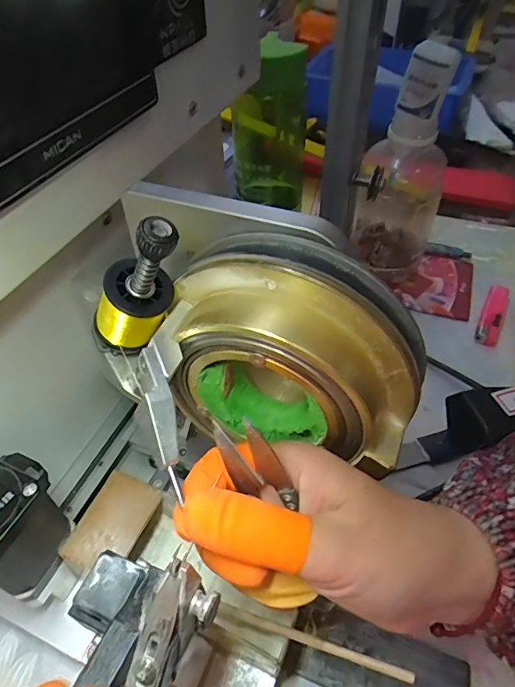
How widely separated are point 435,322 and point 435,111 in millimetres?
180

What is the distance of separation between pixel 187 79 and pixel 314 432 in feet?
0.672

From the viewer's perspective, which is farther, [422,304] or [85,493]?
[422,304]

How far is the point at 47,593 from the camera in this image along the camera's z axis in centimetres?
24.5

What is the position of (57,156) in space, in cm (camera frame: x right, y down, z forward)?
(-7.7, -7.2, 17.8)

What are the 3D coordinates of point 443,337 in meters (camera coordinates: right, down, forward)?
(0.170, -0.005, 0.420)

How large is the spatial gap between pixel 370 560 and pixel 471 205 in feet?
1.640

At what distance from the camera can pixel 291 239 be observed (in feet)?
0.586

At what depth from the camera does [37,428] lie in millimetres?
271

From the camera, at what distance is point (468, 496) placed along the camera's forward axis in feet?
0.625

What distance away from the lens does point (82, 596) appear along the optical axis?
6.64 inches

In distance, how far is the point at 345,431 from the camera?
185 millimetres

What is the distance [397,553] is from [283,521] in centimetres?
4.0

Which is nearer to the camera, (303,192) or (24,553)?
(24,553)

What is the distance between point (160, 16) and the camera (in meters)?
0.214

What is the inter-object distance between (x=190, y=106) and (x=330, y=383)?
19.1 cm

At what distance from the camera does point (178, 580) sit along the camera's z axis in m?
0.151

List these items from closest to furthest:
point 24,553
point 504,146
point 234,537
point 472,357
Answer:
point 234,537, point 24,553, point 472,357, point 504,146

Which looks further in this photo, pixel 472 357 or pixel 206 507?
pixel 472 357

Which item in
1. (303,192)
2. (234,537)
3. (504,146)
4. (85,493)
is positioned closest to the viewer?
(234,537)

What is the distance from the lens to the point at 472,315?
43.7cm

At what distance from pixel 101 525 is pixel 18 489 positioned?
2.09 inches

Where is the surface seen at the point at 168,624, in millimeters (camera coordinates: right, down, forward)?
(-29, 92, 151)
